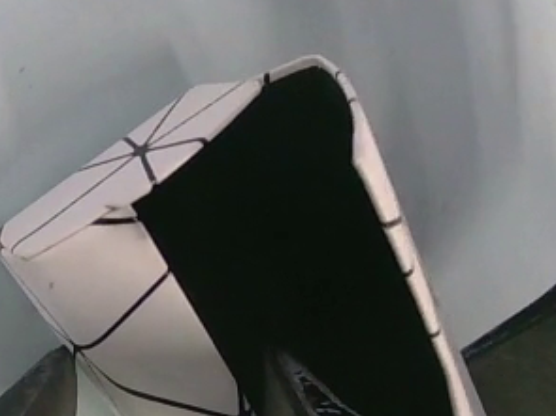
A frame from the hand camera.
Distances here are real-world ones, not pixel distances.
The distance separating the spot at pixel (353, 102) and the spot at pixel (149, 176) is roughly 3.8 cm.
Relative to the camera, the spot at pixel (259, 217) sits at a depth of 13.7 cm.
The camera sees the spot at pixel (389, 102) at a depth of 20.6 cm.
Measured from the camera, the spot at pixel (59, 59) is 14.2 cm away.
